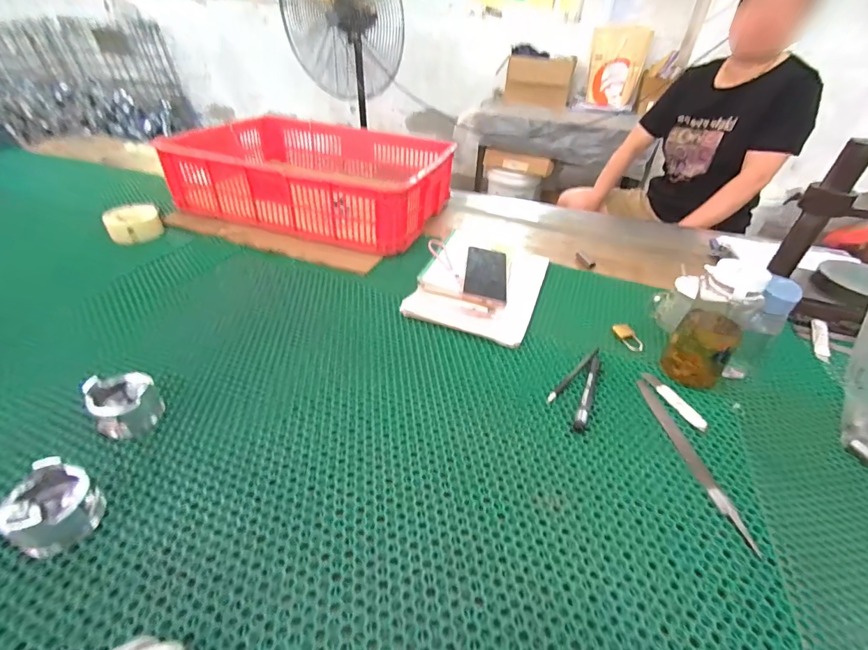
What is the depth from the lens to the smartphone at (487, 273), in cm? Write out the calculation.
Edges: (484, 248), (484, 300)
Actual span parallel to the image plane ≈ 9.4 cm
Span in pixels = 300 − 248 = 52 px
Focal length ≈ 400 px
Distance from the camera = focal length × actual span ÷ span in pixels = 400 × 9.4 ÷ 52 = 72.3 cm
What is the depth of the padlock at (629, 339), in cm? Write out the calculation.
Edges: (614, 324), (642, 351)
Actual span parallel to the image plane ≈ 6.6 cm
Span in pixels = √((642 − 614)² + (351 − 324)²) = 39 px
Distance from the camera = focal length × actual span ÷ span in pixels = 400 × 6.6 ÷ 39 = 67.7 cm
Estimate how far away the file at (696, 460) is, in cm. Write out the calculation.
Edges: (637, 381), (761, 559)
Actual span parallel to the image plane ≈ 26.8 cm
Span in pixels = √((761 − 637)² + (559 − 381)²) = 217 px
Distance from the camera = focal length × actual span ÷ span in pixels = 400 × 26.8 ÷ 217 = 49.4 cm
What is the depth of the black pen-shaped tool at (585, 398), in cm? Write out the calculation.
Edges: (599, 356), (576, 432)
Actual span parallel to the image plane ≈ 11.1 cm
Span in pixels = √((599 − 576)² + (432 − 356)²) = 79 px
Distance from the camera = focal length × actual span ÷ span in pixels = 400 × 11.1 ÷ 79 = 56.2 cm
